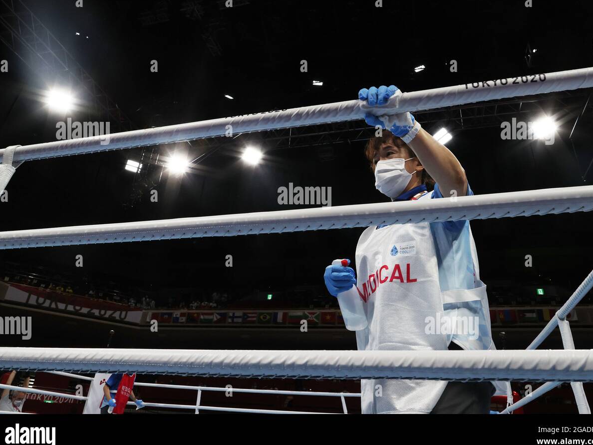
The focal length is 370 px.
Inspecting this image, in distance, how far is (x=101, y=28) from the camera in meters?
5.15

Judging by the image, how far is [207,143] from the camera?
7.44 meters

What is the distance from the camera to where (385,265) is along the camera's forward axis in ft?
3.24

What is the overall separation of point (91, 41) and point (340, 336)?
22.8 feet

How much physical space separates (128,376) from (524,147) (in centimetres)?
843

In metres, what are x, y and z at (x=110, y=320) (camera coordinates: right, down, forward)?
(-4.44, 2.35, 9.02)

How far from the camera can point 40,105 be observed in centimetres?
678

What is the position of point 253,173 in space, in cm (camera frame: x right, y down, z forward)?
(-111, -128, 965)

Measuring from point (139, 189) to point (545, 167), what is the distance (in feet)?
28.4

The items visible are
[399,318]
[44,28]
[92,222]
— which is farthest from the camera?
[92,222]

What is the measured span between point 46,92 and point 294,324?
6543mm

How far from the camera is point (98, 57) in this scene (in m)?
5.65

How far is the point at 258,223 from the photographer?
0.75 metres

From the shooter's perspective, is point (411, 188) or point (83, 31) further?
point (83, 31)

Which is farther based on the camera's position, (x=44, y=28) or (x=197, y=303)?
(x=197, y=303)

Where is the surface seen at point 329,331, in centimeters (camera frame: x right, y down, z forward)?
(73, 240, 822)

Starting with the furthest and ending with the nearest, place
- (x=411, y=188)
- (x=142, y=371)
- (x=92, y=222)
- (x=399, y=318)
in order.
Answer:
(x=92, y=222) → (x=411, y=188) → (x=399, y=318) → (x=142, y=371)

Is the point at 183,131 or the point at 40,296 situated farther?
the point at 40,296

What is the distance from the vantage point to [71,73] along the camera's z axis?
578cm

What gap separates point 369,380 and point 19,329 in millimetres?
9842

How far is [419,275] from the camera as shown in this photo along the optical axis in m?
0.92

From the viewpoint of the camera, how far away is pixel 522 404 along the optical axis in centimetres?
167

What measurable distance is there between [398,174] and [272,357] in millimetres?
745
